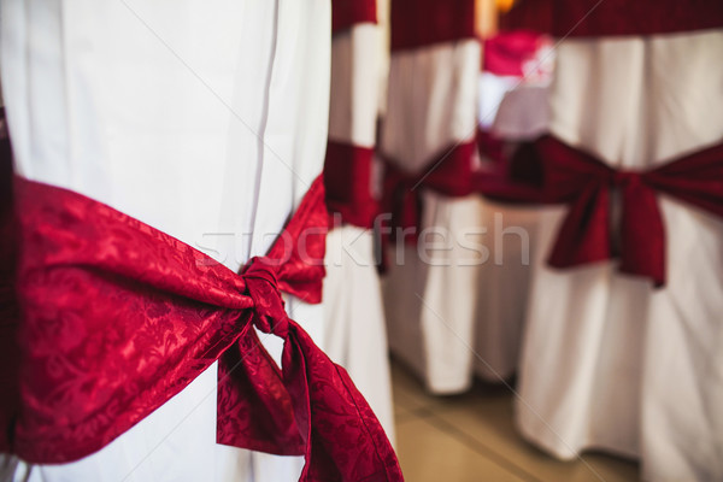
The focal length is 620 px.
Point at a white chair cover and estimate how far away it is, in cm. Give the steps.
Location: (350, 240)
Endpoints: (353, 27), (389, 439)
Span in the image = √((389 − 353)² + (439 − 27)²) = 414 px
True span ≈ 73.9 cm
Depth = focal length × true span / span in the image = 620 × 73.9 / 414 = 110.7 cm
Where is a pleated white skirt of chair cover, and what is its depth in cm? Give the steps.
Location: (446, 219)
Endpoints: (431, 46), (435, 389)
Span in the image = √((435 − 431)² + (389 − 46)²) = 343 px
True span ≈ 84.7 cm
Depth = focal length × true span / span in the image = 620 × 84.7 / 343 = 153.1 cm
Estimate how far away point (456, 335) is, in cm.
152.7
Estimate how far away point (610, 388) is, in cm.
132.5
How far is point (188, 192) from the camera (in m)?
0.796
